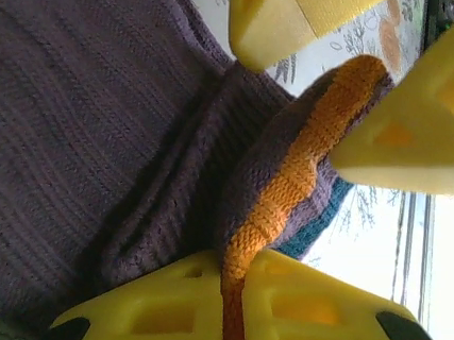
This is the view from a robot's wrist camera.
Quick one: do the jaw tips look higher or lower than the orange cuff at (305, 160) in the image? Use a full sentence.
In the image, the jaw tips appear lower than the orange cuff at (305, 160).

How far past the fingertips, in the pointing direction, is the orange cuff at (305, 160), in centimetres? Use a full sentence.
Looking down the gripper's axis, the fingertips are behind the orange cuff at (305, 160) by 0.6 cm.

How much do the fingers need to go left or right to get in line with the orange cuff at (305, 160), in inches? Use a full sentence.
For the fingers to line up with the orange cuff at (305, 160), the hand should shift 0.6 in to the right.

